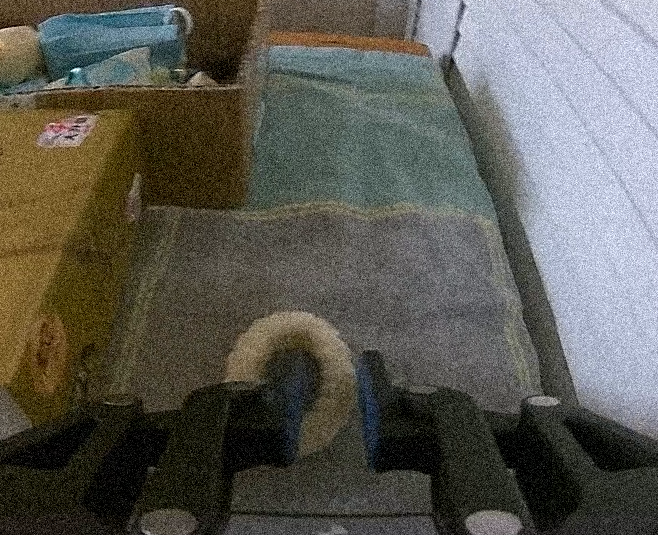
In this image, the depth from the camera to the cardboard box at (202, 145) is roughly 225mm.
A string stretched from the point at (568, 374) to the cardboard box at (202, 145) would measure 180mm.
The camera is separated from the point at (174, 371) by 184mm.
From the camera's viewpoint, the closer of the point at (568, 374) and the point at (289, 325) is the point at (289, 325).
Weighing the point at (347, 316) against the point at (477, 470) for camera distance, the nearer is the point at (477, 470).
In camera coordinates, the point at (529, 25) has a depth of 264mm.
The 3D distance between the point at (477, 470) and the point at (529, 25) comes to 265mm.
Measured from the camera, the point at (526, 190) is 269mm away.
